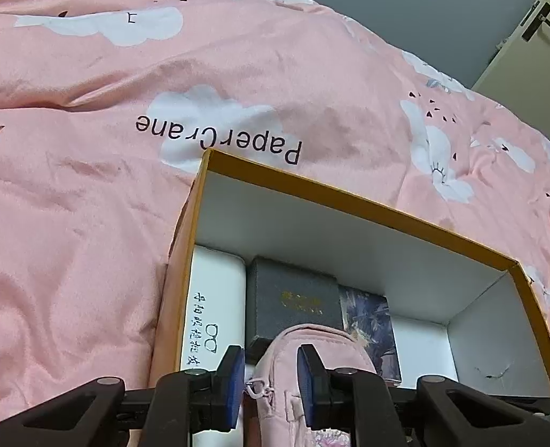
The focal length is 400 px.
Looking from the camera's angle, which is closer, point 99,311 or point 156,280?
point 99,311

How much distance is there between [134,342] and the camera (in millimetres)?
241

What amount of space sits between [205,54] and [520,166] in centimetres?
83.9

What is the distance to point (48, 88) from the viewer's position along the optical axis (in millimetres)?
308

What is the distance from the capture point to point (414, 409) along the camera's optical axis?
0.088 m

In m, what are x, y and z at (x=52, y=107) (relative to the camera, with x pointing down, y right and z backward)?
(-0.111, -0.204, -0.319)

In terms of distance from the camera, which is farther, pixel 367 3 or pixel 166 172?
pixel 367 3

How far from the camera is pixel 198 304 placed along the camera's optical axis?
0.256 meters

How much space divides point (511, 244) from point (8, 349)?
63.1 centimetres

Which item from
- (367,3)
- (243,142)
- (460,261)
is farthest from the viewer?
(367,3)

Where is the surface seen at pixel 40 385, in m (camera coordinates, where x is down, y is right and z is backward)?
(0.090, -0.136, -0.187)

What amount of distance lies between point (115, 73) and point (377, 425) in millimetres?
395

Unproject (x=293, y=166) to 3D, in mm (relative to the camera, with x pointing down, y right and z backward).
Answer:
(-59, 19, -412)

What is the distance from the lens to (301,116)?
408 millimetres

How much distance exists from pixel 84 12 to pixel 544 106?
237.1 cm

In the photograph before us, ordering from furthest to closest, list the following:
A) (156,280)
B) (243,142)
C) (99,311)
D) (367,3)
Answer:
(367,3) > (243,142) > (156,280) > (99,311)

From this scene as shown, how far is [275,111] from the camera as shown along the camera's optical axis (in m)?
0.401

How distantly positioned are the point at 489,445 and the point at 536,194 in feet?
2.976

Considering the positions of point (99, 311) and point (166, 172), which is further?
point (166, 172)

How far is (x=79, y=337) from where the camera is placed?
22.0 centimetres

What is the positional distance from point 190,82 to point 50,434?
0.385 meters

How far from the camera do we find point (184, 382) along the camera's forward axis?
9.2cm

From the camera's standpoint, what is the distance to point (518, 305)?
0.309 metres
